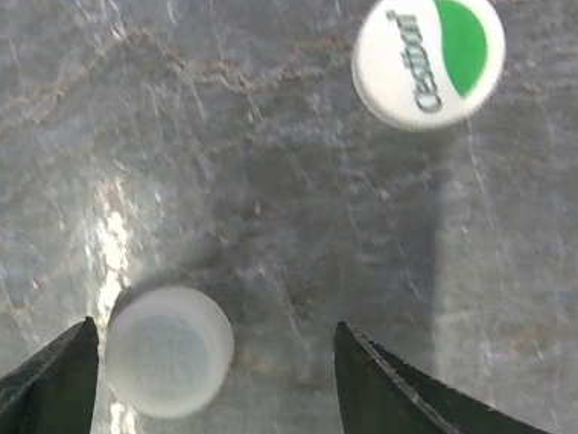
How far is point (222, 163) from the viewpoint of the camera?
15.1 cm

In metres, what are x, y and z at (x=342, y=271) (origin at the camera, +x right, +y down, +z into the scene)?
(0.013, 0.014, 0.152)

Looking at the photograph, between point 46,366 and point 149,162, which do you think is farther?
point 149,162

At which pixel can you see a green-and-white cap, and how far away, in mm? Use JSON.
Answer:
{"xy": [429, 51], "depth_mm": 136}

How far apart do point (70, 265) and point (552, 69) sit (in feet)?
0.421

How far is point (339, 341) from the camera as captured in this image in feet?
0.486

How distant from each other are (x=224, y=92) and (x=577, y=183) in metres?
0.087

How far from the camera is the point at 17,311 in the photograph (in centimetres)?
15.6

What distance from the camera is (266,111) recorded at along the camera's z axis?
149 millimetres

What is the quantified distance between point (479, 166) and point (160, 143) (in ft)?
0.258

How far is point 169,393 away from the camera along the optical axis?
146 mm

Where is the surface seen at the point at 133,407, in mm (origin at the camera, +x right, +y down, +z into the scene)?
(-43, 53, 158)

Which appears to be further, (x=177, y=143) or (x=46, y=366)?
(x=177, y=143)

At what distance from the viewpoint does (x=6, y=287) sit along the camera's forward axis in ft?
0.511

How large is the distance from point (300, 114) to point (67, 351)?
0.256 feet

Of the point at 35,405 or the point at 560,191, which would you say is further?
the point at 560,191

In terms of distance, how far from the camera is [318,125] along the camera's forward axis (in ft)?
0.489

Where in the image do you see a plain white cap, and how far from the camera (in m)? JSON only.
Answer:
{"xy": [171, 351], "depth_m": 0.147}

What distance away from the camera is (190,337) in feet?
0.482
